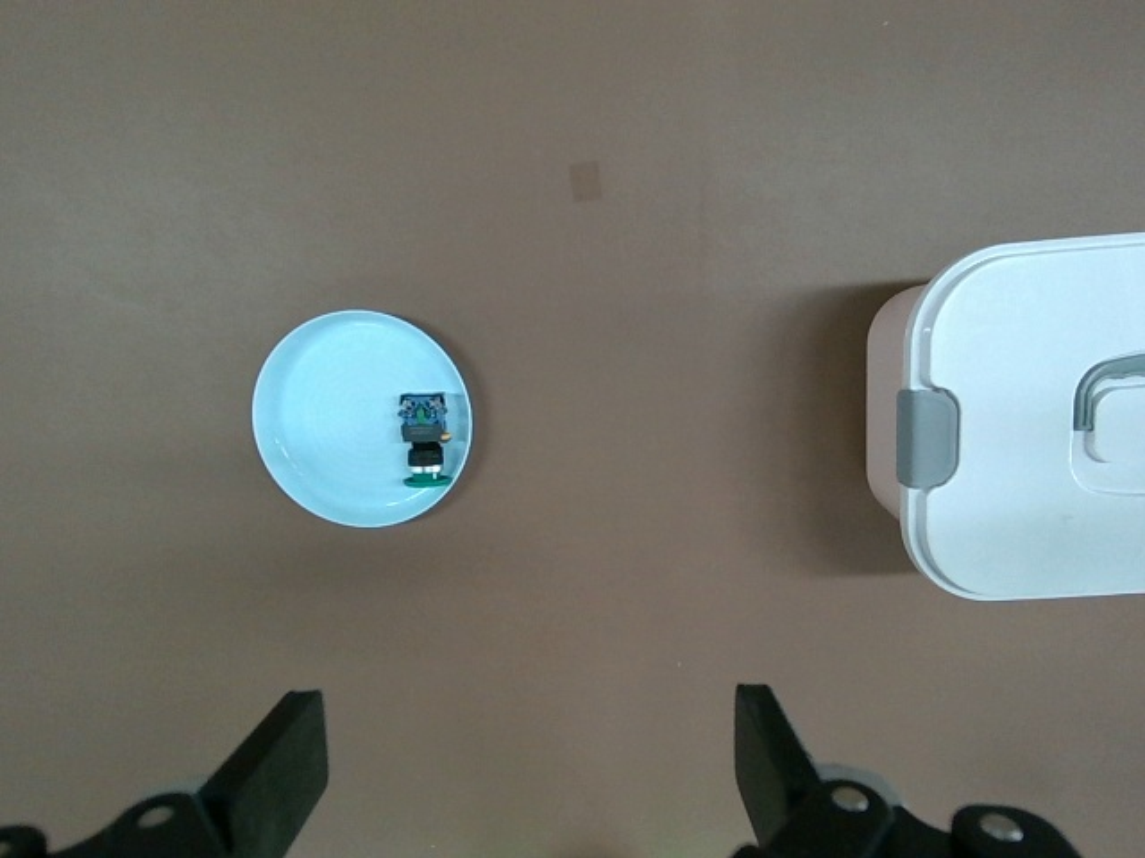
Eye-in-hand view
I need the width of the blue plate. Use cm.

18.5 centimeters.

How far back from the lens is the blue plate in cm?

59.0 centimeters.

